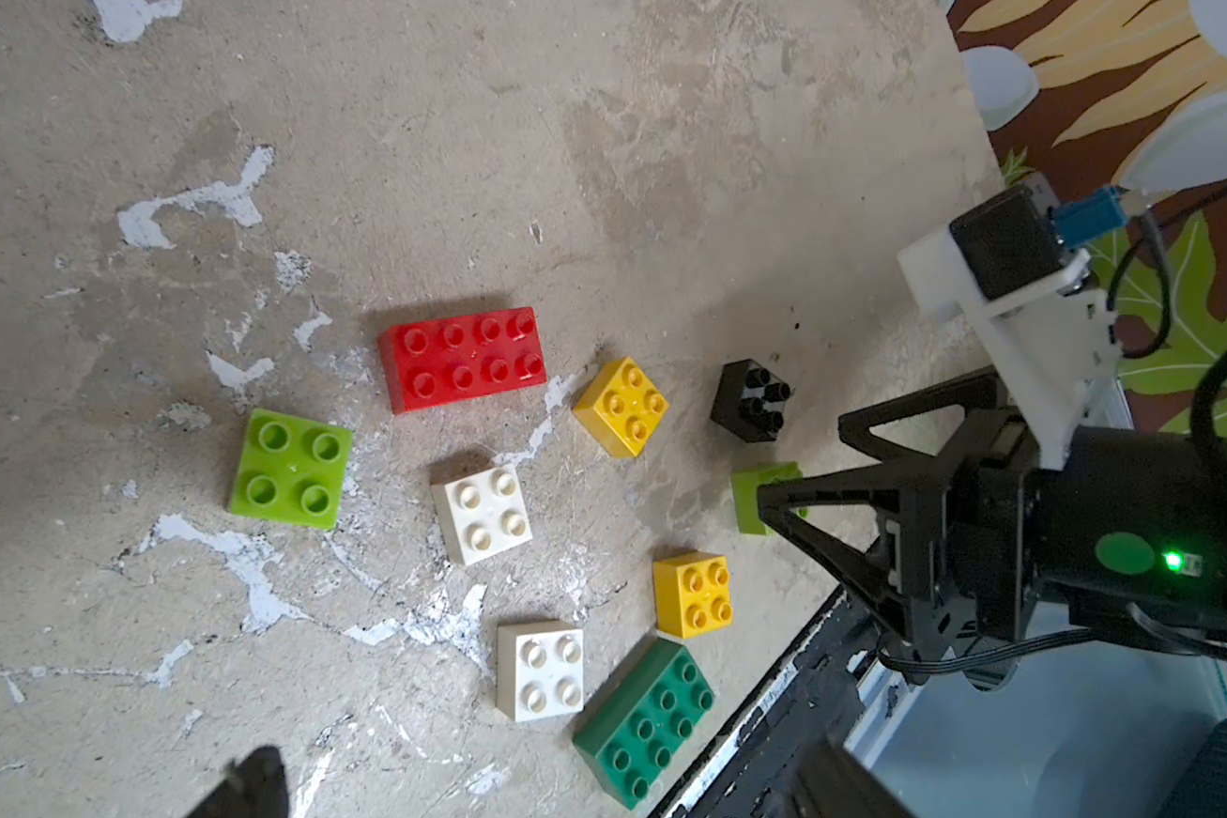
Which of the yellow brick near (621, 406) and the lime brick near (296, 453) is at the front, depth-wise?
It looks like the lime brick is nearer.

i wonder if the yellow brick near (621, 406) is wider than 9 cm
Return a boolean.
false

